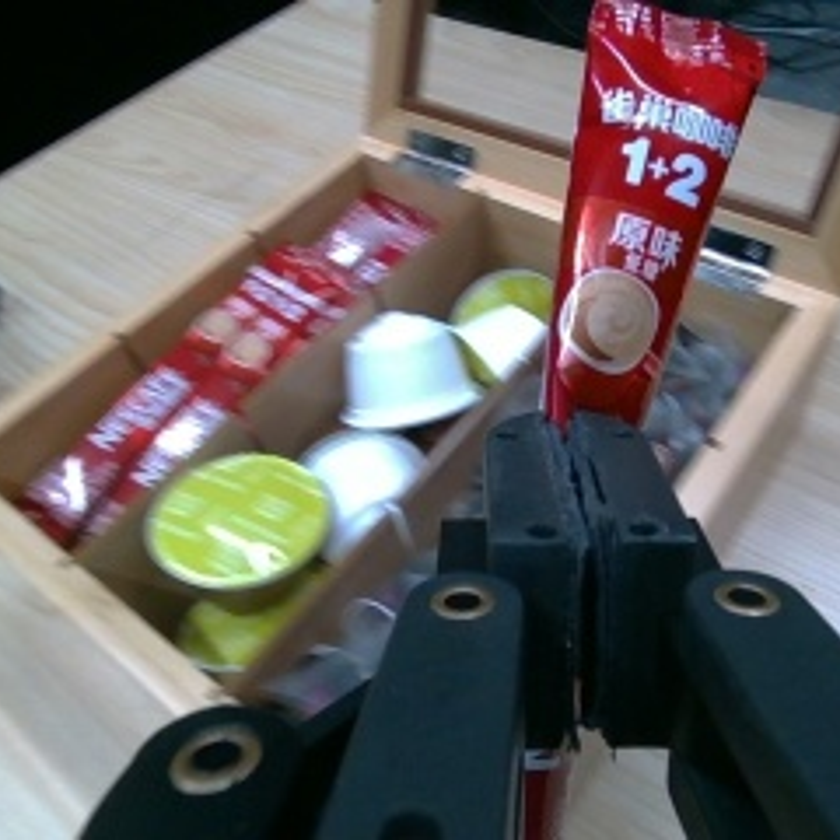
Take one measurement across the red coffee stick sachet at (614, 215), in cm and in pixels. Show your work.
Physical span ≈ 1.8 cm
Opposite edges: (564, 208), (706, 228)
Apparent span = √((706 − 564)² + (228 − 208)²) = 143 px
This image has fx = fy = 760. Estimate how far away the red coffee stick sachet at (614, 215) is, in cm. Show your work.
Distance = focal length × physical span ÷ apparent span = 760 × 1.8 ÷ 143 = 9.6 cm
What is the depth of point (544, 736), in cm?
7.8
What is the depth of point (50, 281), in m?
0.434
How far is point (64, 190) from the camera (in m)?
0.492
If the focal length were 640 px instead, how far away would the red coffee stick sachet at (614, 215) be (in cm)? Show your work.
Distance = focal length × physical span ÷ apparent span = 640 × 1.8 ÷ 143 = 8.1 cm
